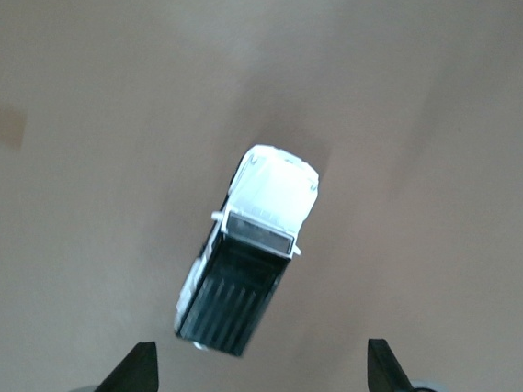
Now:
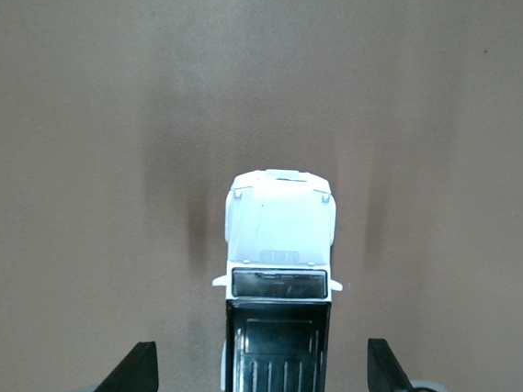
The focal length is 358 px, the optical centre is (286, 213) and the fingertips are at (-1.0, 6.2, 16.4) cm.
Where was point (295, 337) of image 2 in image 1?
[257, 273]
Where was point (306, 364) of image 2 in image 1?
[257, 293]
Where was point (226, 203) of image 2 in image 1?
[241, 162]
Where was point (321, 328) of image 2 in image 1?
[277, 273]
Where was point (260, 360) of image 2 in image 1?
[227, 280]
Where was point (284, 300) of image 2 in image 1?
[259, 246]
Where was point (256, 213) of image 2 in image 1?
[261, 179]
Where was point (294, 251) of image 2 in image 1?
[277, 215]
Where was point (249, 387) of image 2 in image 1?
[211, 297]
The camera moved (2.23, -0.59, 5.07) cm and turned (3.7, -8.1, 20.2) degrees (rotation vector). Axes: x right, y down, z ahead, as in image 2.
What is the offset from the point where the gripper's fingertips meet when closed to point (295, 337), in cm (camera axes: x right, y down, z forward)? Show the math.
Same point in image 1: (257, 273)
Lens distortion: small
Corrected for the turn = (257, 273) rotated by (-3.7, 8.1, -20.2) degrees = (334, 294)
Disparity in y = 294 - 337 = -43 px
Pixels from centre = 294 - 213 = 81 px
Depth = (focal length · move down - pixels from centre · move ahead) / disparity = (358 · (-0.59) - 81 · 5.07) / (-43) = (-211.22 - 410.67) / (-43) = -621.89 / (-43) = 14.5 cm
Right of the camera = (x - centre x) · depth / focal length = (295 - 286) · 14.5 / 358 = 0.4 cm
Down from the camera = (y - centre y) · depth / focal length = (337 - 213) · 14.5 / 358 = 5.0 cm
From the fingertips = (right, down, depth) - fingertips = (0.4, 5.0, 14.5) - (-1.0, 6.2, 16.4) = (1.4, -1.2, -1.9) cm
If I closed now, would that point be between the fingertips? maybe
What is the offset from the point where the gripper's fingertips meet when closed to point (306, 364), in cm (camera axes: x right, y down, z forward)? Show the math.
Same point in image 1: (257, 293)
Lens distortion: small
Corrected for the turn = (257, 293) rotated by (-3.7, 8.1, -20.2) degrees = (341, 314)
Disparity in y = 314 - 364 = -50 px
Pixels from centre = 314 - 213 = 101 px
Depth = (focal length · move down - pixels from centre · move ahead) / disparity = (358 · (-0.59) - 101 · 5.07) / (-50) = (-211.22 - 512.07) / (-50) = -723.29 / (-50) = 14.5 cm
Right of the camera = (x - centre x) · depth / focal length = (306 - 286) · 14.5 / 358 = 0.8 cm
Down from the camera = (y - centre y) · depth / focal length = (364 - 213) · 14.5 / 358 = 6.1 cm
From the fingertips = (right, down, depth) - fingertips = (0.8, 6.1, 14.5) - (-1.0, 6.2, 16.4) = (1.8, -0.1, -1.9) cm
If I closed now, would that point be between the fingertips? yes
